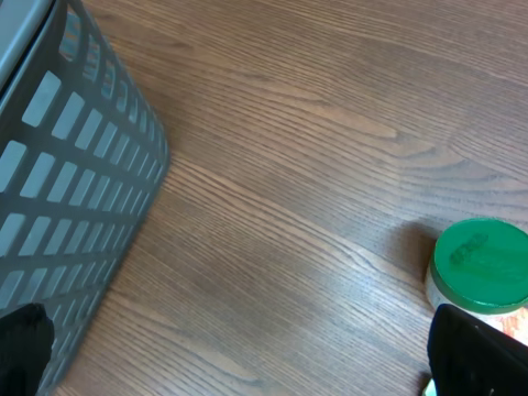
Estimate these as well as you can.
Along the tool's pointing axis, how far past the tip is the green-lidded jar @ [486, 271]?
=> About 13.1 centimeters, forward only.
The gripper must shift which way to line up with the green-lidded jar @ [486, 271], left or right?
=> Confirmed: right.
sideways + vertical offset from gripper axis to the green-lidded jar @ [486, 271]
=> Go 18.4 centimeters to the right and 8.3 centimeters down.
